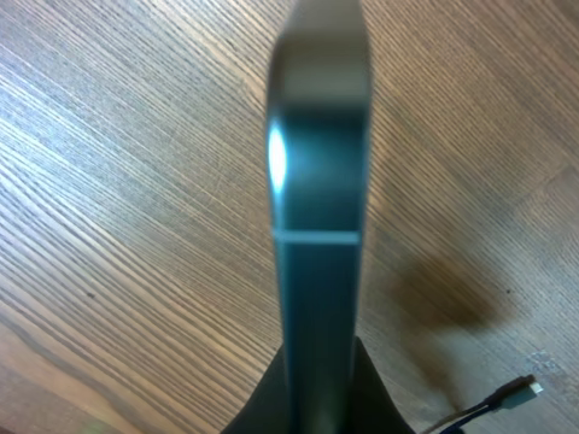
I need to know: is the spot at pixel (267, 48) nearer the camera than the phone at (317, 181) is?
no
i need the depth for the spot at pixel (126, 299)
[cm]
about 27.4 cm
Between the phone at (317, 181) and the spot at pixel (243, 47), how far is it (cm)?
about 18.5 cm
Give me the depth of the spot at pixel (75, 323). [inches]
about 11.3 in
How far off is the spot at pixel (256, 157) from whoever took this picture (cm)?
about 22.7 cm
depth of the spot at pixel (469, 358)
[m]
about 0.267 m
